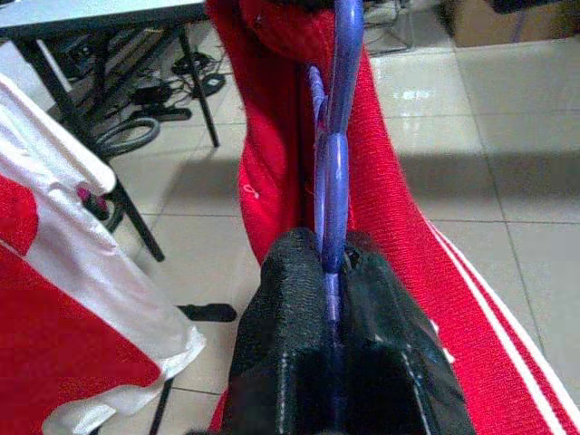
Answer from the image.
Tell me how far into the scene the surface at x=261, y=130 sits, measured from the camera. 0.15 meters
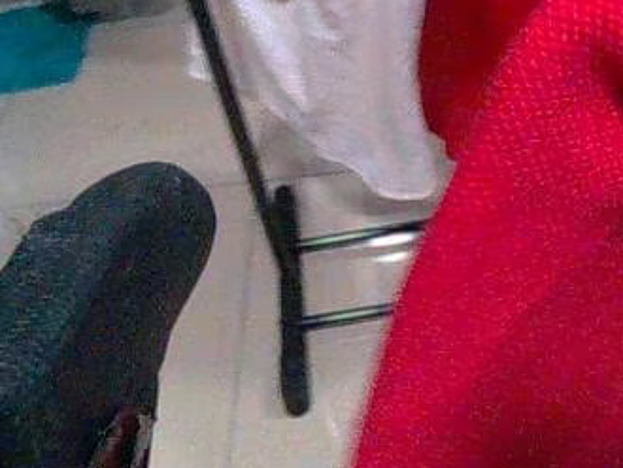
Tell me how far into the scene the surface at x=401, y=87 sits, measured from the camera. 0.72 meters
